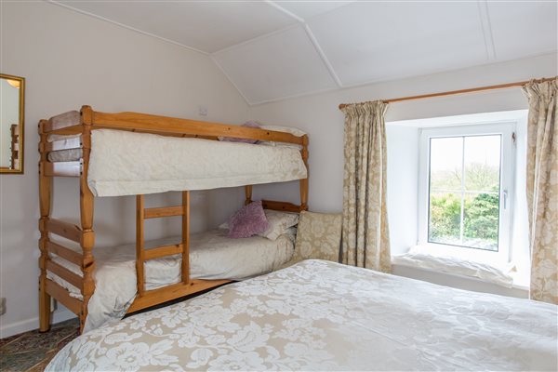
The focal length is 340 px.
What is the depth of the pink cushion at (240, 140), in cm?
298.1
